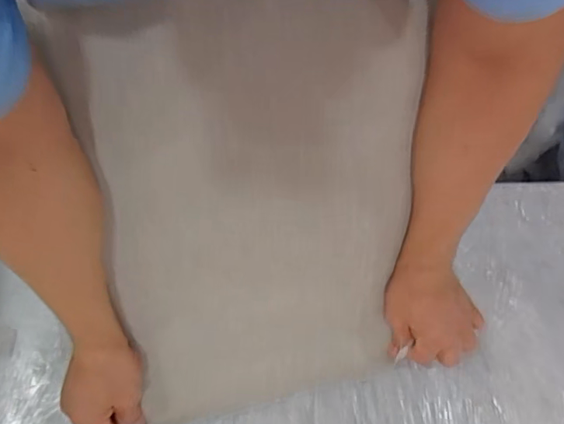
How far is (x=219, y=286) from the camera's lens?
1.634 ft

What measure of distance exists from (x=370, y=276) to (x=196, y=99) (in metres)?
0.276

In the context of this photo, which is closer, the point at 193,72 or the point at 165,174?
the point at 193,72

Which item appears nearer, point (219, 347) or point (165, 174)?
point (165, 174)

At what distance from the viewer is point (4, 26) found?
0.267 metres

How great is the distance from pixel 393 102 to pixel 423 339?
26.7cm

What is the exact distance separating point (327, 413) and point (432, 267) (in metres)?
0.209

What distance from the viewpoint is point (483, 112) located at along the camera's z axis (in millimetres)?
391

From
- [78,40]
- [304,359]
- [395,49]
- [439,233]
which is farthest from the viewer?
[304,359]

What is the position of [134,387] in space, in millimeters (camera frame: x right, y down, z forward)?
(-157, 187, 487)

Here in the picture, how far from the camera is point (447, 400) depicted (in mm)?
556

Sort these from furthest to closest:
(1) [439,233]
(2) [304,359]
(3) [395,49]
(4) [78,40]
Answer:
(2) [304,359]
(1) [439,233]
(3) [395,49]
(4) [78,40]

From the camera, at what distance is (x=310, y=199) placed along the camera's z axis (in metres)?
0.478

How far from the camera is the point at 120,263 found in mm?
466

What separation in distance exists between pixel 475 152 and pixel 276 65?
0.186 metres

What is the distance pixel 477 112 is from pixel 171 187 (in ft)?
0.902

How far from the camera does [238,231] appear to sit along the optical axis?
481 mm

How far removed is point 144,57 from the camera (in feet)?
1.273

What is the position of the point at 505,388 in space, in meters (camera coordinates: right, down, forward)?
(0.265, 0.211, 0.560)

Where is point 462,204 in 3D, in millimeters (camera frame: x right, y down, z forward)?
(171, -6, 455)

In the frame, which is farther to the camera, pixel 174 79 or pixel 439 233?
pixel 439 233

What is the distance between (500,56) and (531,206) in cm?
38.4

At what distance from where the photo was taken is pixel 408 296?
1.674 feet
